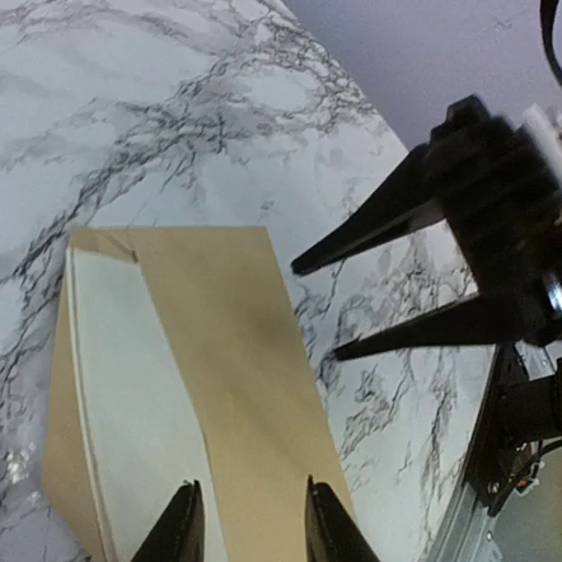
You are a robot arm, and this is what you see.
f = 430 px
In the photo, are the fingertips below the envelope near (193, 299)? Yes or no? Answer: yes
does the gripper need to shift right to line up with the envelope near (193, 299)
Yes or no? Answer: no
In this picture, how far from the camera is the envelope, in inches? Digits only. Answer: 8.7
